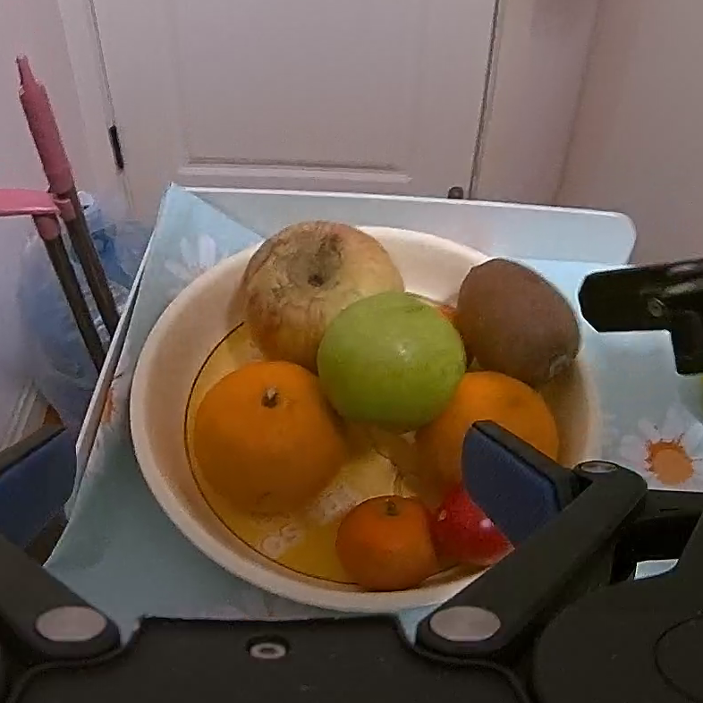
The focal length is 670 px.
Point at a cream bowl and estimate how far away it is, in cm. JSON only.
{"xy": [157, 377], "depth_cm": 28.5}
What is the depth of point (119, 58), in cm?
123.7
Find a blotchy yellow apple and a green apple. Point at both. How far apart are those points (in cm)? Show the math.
Blotchy yellow apple: at (320, 279), depth ≈ 27.5 cm
Green apple: at (390, 361), depth ≈ 22.4 cm
Gap in the image plane ≈ 3.5 cm
Depth gap = 27.5 − 22.4 = 5.1 cm
Straight-line distance = √(gap in the image plane² + depth gap²) = √(3.5² + 5.1²) = 6.2 cm
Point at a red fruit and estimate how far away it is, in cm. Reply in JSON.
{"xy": [466, 531], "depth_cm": 20.7}
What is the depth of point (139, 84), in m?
1.276
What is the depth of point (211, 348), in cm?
31.6
